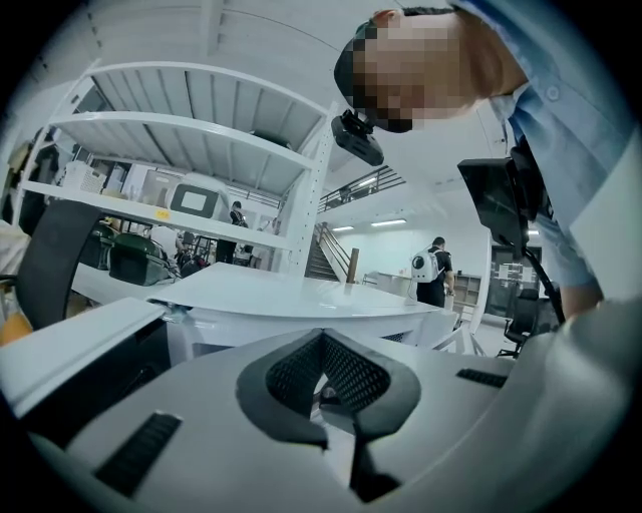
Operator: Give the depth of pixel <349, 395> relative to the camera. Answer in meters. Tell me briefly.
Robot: The z-distance from the camera to pixel <349, 395> is 0.070 m.
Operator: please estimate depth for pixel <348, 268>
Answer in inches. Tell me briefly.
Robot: Along the camera's viewing axis, pixel <348, 268> is 162.3 in out.
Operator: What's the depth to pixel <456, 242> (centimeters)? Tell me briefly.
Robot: From the viewpoint of this photo, pixel <456, 242> is 278.0 cm away.
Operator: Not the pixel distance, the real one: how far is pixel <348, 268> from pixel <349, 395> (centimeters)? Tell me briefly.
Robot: Pixel <348, 268> and pixel <349, 395> are 412.8 cm apart.
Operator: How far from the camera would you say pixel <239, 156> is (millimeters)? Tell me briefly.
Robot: Pixel <239, 156> is at a depth of 689 mm.
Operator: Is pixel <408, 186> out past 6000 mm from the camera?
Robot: No.
